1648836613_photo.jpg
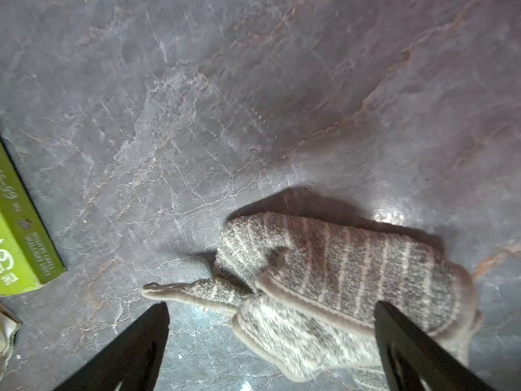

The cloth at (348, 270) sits 12.8cm from the camera.
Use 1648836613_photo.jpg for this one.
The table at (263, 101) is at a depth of 13.5cm.
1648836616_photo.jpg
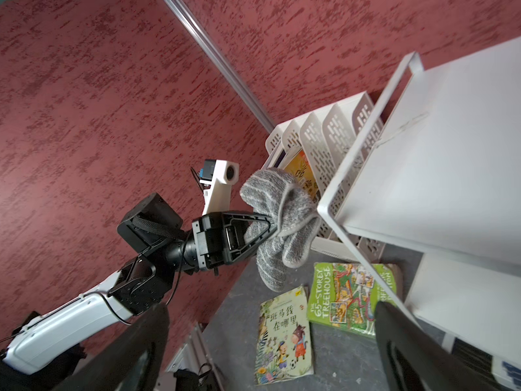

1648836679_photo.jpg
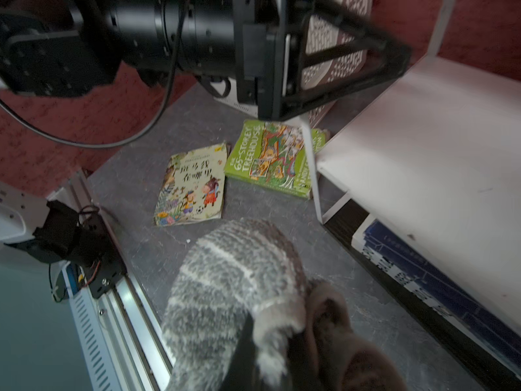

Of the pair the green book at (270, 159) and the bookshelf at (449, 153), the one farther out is the green book.
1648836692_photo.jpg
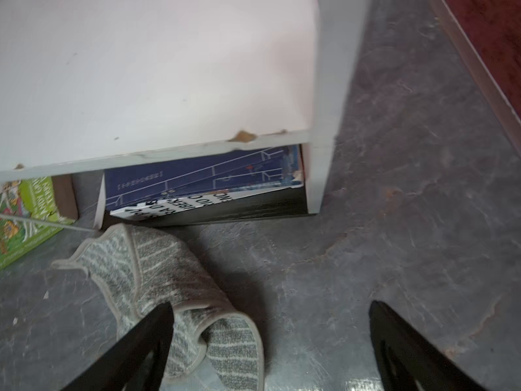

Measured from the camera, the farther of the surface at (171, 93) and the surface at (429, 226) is the surface at (429, 226).
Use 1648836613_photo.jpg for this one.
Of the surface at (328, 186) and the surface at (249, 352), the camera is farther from the surface at (249, 352).
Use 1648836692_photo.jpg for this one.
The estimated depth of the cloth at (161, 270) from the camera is 23.2cm.
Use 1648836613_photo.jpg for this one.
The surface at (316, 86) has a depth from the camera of 12.5cm.
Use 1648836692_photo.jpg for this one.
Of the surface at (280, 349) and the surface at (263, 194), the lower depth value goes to the surface at (280, 349).
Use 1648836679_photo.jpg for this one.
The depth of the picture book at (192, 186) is 50.7cm.
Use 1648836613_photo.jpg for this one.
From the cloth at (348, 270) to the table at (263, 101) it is 10.7cm.
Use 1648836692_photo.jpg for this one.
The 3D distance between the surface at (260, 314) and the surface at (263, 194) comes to 12.9cm.
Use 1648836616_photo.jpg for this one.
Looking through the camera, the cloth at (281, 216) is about 26.3cm away.
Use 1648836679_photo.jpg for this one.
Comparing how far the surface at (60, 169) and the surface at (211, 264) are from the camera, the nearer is the surface at (211, 264).
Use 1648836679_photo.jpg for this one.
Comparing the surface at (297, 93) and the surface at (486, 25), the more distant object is the surface at (486, 25).
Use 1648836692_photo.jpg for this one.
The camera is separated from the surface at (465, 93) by 26.4cm.
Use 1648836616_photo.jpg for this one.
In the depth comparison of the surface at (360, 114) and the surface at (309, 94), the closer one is the surface at (360, 114).
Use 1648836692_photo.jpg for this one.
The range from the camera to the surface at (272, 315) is 24.3cm.
